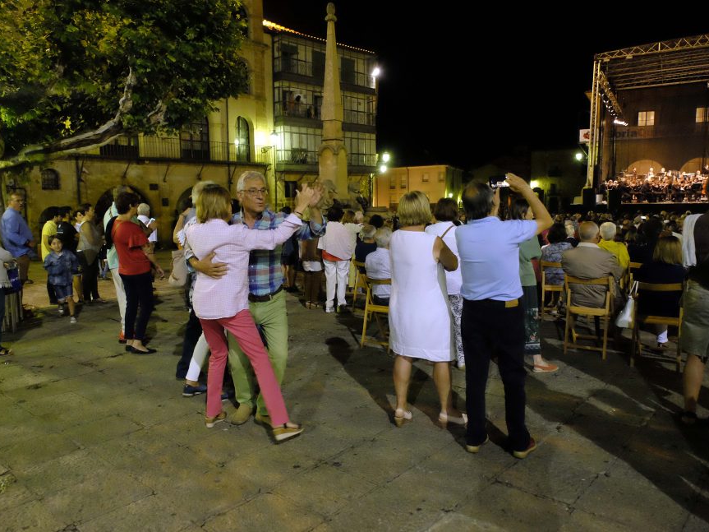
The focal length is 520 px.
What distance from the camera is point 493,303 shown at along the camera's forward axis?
3.45 m

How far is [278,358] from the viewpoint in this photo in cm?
401

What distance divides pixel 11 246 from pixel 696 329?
9269mm

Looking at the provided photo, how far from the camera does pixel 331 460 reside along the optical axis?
3.54 meters

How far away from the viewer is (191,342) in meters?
5.01

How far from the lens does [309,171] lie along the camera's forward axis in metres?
31.0

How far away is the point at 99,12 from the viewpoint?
849 centimetres

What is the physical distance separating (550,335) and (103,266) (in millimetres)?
10565

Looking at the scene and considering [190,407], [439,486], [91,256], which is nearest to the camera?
[439,486]

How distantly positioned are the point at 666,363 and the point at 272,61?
28.5 m

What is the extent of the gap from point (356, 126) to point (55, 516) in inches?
1280

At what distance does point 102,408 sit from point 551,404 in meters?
3.91

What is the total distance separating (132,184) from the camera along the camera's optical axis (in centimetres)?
2394

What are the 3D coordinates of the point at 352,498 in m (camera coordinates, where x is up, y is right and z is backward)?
(-1.38, -0.02, -3.08)

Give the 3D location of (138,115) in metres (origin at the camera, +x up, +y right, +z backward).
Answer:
(2.82, -4.05, -9.61)

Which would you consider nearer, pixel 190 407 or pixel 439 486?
pixel 439 486

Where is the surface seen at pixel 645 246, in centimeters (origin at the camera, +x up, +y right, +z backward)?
(29, 429, -783)

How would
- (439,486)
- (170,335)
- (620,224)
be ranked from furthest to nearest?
(620,224) → (170,335) → (439,486)

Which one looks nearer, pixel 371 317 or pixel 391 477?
pixel 391 477

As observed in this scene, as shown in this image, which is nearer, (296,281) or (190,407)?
(190,407)

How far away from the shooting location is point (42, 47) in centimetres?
831

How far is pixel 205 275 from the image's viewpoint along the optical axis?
12.0ft

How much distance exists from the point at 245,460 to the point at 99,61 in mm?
8506
